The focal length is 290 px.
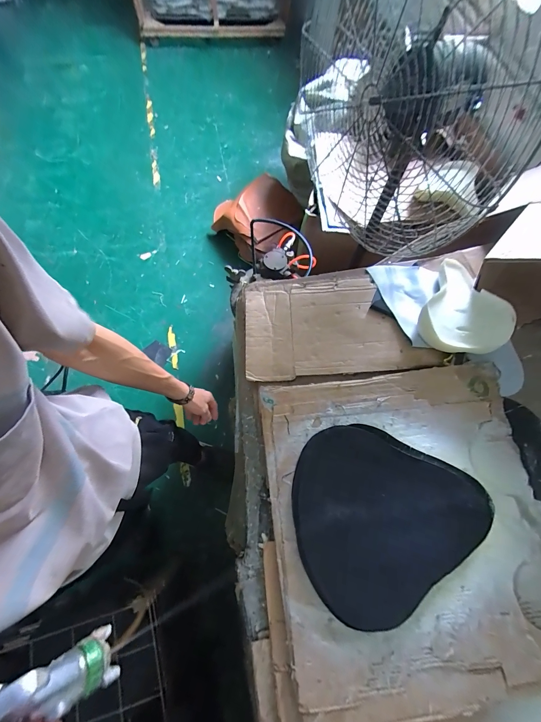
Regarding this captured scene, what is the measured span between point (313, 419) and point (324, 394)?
0.207ft

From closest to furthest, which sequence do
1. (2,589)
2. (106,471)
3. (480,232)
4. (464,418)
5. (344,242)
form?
(2,589) < (106,471) < (464,418) < (480,232) < (344,242)

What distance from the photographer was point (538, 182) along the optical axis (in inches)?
31.68

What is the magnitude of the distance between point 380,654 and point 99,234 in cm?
222.4

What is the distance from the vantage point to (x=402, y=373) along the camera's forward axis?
2.163 feet

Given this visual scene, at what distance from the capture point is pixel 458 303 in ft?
2.183

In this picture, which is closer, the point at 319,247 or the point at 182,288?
the point at 319,247

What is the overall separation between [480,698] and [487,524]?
0.886 ft

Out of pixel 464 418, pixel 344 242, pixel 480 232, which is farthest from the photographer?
pixel 344 242

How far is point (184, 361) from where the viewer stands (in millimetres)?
1501

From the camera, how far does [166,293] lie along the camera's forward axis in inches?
64.33

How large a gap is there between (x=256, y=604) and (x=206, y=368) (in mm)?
1050

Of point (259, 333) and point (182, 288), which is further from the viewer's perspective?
point (182, 288)

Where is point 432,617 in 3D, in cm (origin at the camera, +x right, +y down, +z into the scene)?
(29.4, 46.2, 51.6)

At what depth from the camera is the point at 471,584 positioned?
1.753 ft

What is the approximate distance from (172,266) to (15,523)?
5.271ft

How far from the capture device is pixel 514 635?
0.508 m

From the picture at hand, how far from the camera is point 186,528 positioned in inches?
49.60

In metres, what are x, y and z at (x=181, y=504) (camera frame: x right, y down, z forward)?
(-0.403, 0.646, 1.286)

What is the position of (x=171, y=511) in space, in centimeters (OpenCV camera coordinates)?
(-44.1, 66.9, 127.3)

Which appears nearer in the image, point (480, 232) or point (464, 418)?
point (464, 418)

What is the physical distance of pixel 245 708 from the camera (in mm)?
921

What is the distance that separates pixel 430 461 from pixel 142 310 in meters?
1.520
